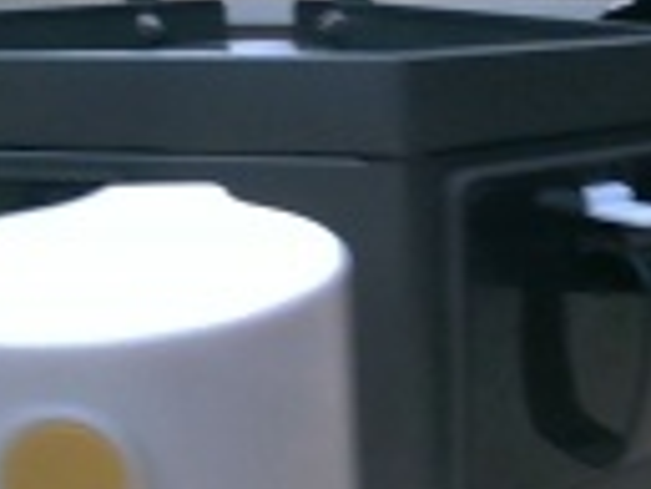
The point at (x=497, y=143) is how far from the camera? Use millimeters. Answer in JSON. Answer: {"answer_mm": 209}
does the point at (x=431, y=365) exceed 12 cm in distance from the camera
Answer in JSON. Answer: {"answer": true}
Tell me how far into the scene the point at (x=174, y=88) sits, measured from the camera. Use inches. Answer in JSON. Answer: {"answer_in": 8.3}
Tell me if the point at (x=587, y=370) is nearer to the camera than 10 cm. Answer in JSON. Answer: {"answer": false}
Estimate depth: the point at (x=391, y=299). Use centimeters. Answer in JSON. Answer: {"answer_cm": 20.5}
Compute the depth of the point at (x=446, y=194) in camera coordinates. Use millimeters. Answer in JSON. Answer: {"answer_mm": 203}
